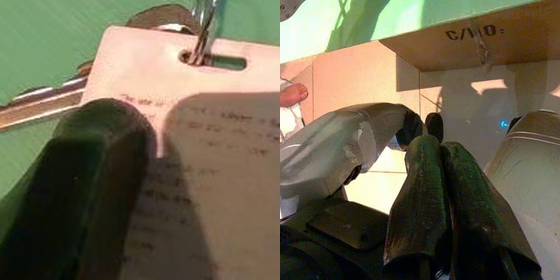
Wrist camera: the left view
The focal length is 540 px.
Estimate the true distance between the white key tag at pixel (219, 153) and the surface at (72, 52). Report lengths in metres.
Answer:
0.046 metres.
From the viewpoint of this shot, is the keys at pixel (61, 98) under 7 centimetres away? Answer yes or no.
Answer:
No.
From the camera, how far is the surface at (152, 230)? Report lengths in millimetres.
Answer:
101 millimetres.
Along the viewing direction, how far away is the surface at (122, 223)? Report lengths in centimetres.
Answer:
9.2 centimetres.
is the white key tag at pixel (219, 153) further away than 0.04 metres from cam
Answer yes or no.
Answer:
Yes.
